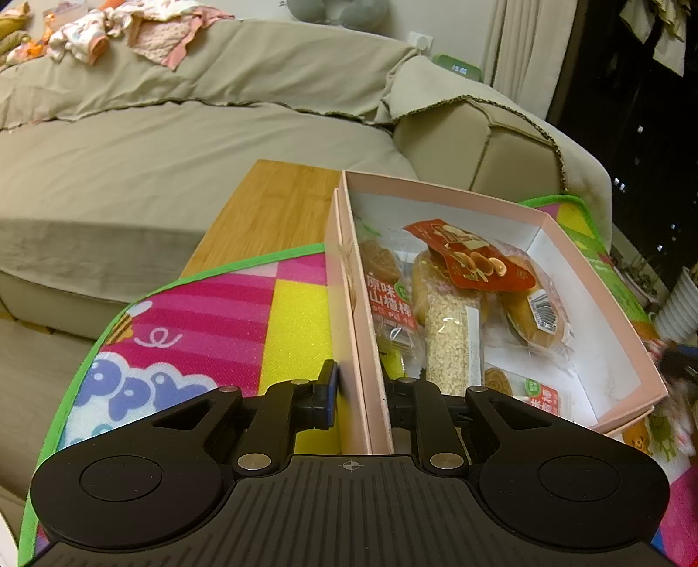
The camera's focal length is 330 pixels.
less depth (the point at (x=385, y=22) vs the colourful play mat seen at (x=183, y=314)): The colourful play mat seen at (x=183, y=314).
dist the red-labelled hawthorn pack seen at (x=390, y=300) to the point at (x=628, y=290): 0.412 metres.
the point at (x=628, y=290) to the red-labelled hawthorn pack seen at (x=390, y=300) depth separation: 0.166 metres.
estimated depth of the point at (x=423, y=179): 0.569 metres.
